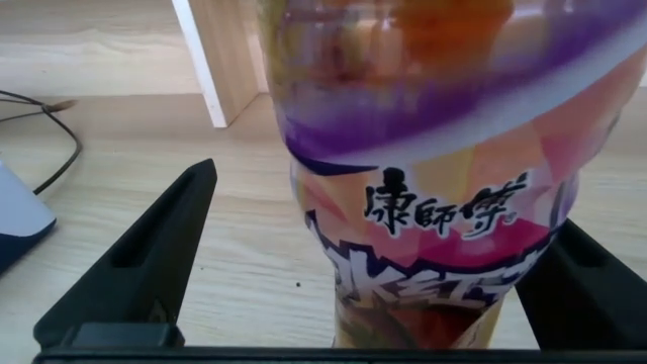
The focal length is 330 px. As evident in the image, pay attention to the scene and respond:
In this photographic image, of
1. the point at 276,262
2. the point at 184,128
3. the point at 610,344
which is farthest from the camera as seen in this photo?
the point at 184,128

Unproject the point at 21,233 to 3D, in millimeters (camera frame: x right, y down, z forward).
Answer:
(-232, 40, 252)

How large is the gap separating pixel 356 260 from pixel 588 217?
0.226 m

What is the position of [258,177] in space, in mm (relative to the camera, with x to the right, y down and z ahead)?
(-56, -4, 290)

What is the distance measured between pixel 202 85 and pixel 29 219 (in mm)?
198

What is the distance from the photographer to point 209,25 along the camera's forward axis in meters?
0.352

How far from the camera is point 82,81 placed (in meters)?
0.514

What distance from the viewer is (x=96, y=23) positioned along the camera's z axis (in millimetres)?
444

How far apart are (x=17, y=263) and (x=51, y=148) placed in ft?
0.668

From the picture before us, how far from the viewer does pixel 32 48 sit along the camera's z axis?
0.497m

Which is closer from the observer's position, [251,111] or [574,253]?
[574,253]

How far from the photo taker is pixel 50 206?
0.304 metres

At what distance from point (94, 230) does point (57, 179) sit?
4.83 inches

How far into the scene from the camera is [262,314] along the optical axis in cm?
18.7

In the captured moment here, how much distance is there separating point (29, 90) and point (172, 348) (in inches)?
27.87

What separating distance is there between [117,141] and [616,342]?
0.450 metres

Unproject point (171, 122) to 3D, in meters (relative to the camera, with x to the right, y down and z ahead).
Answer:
(-0.186, -0.073, 0.404)

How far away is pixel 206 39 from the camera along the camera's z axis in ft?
1.148

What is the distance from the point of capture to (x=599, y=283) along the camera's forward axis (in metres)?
0.070

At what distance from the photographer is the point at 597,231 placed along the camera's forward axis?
20.3cm

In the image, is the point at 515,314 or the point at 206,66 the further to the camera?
the point at 206,66

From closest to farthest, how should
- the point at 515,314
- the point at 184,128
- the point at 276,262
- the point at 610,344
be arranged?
the point at 610,344, the point at 515,314, the point at 276,262, the point at 184,128

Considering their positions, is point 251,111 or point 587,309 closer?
point 587,309
